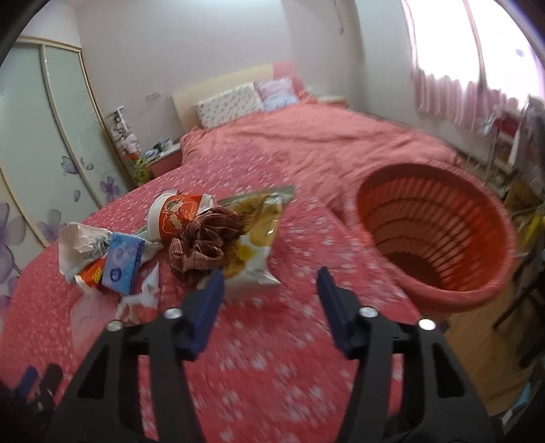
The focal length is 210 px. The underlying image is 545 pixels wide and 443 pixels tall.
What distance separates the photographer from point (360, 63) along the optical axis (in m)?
2.19

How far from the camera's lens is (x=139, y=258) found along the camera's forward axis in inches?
8.63

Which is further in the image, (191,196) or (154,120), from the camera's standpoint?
(154,120)

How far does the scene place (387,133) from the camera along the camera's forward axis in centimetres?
101.4

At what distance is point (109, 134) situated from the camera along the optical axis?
1.68 m

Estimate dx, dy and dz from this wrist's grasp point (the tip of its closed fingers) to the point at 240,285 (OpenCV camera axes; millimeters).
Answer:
(-26, 14, 33)

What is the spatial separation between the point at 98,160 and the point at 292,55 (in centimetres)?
247.4

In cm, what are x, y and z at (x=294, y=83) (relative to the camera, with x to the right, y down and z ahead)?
(27.0, -165.2, 209.3)

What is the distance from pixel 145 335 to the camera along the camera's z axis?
6.2 cm

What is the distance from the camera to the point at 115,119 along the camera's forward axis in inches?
62.05

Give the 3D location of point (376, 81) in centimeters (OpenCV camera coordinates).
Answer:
(145.2, -193.8, 213.1)

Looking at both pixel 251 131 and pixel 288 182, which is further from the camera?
pixel 251 131

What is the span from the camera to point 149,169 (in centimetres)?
201.7

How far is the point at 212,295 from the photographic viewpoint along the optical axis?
0.09 m

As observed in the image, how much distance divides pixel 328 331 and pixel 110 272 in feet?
0.82

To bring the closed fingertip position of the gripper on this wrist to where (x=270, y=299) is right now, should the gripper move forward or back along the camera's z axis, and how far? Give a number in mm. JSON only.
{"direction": "forward", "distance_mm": 42}

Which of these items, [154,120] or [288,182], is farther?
[154,120]

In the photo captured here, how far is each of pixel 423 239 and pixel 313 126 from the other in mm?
1181

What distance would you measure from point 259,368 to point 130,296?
6.07 inches

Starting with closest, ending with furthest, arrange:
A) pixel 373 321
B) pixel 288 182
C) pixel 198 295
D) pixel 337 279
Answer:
pixel 373 321 < pixel 198 295 < pixel 337 279 < pixel 288 182

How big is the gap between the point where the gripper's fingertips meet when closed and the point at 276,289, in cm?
5.4

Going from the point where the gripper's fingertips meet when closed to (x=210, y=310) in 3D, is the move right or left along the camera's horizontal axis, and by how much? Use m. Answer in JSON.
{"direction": "left", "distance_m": 0.029}

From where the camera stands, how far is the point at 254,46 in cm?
178.0

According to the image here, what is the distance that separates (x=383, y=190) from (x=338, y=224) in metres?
0.17

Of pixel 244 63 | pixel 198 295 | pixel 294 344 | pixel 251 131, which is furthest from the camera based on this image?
pixel 244 63

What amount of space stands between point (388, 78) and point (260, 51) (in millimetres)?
1656

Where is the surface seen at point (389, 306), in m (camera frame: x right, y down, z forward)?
(0.094, 0.067, 0.138)
